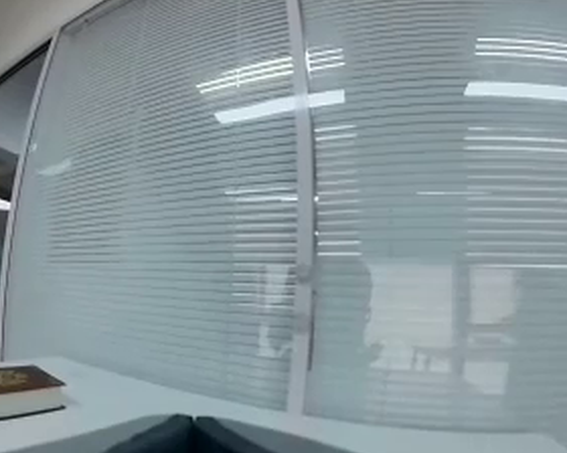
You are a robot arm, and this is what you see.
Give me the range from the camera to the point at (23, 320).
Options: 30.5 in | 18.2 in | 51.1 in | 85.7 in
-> 30.5 in
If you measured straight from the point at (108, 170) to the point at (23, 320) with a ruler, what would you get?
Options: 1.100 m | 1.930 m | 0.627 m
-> 0.627 m
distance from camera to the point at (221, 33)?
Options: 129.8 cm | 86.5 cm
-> 86.5 cm
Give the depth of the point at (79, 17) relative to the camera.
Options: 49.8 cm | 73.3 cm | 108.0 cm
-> 108.0 cm
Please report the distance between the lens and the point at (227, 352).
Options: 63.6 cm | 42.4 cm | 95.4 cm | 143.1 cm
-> 63.6 cm
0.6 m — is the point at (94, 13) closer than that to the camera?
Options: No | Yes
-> No
